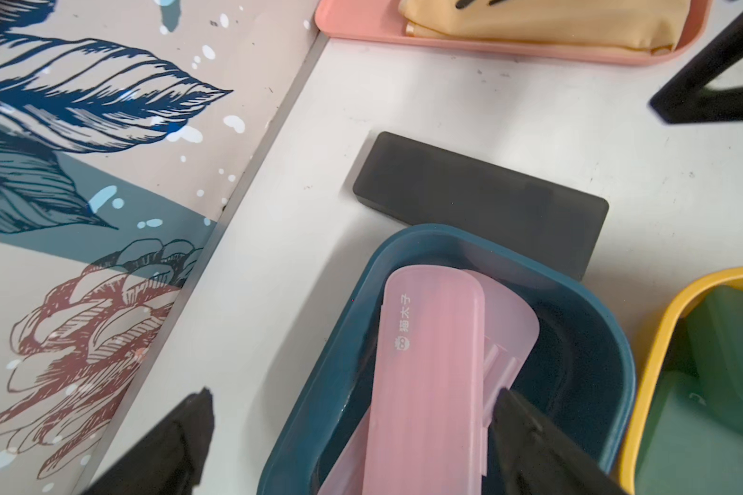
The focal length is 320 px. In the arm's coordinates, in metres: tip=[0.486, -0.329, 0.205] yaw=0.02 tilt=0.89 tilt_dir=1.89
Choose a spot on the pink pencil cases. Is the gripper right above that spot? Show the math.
Pink pencil cases: pixel (430, 365)
Where the gripper would land: (424, 376)
Gap right in the picture ≈ 0.004 m
Gap up in the picture ≈ 0.007 m
Picture right, in the arm's axes = (cos(yaw), sin(yaw)) = (cos(0.02), sin(0.02)) = (1.000, 0.020)
Picture up, in the arm's axes = (-sin(yaw), cos(yaw)) = (-0.020, 1.000)
Move = gap right * picture right + gap up * picture up = 0.004 * (1.000, 0.020) + 0.007 * (-0.020, 1.000) = (0.004, 0.007) m
New position = tip + move = (0.486, -0.329) + (0.004, 0.007) = (0.490, -0.322) m
Distance to move = sqrt(0.004^2 + 0.007^2) = 0.008 m
Lined up (within 0.02 m)? 0.008 < 0.02, so yes
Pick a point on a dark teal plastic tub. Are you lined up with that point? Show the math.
Dark teal plastic tub: pixel (613, 340)
Where the gripper would land: (424, 376)
Gap right in the picture ≈ 0.108 m
Gap up in the picture ≈ 0.020 m
Picture right, in the arm's axes = (cos(yaw), sin(yaw)) = (cos(0.02), sin(0.02)) = (1.000, 0.020)
Picture up, in the arm's axes = (-sin(yaw), cos(yaw)) = (-0.020, 1.000)
Move = gap right * picture right + gap up * picture up = 0.108 * (1.000, 0.020) + 0.020 * (-0.020, 1.000) = (0.108, 0.022) m
New position = tip + move = (0.486, -0.329) + (0.108, 0.022) = (0.594, -0.307) m
Distance to move = sqrt(0.108^2 + 0.022^2) = 0.110 m
Lined up (within 0.02 m)? 0.110 >= 0.02, so no
